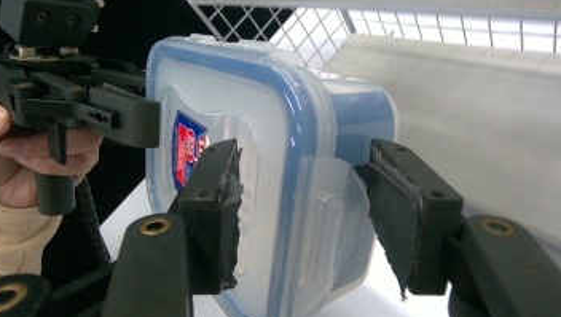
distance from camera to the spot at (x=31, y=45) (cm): 21
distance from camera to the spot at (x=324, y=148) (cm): 8
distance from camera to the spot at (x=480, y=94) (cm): 32
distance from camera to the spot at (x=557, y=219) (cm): 24
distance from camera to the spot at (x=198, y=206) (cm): 7
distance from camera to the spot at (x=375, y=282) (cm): 29
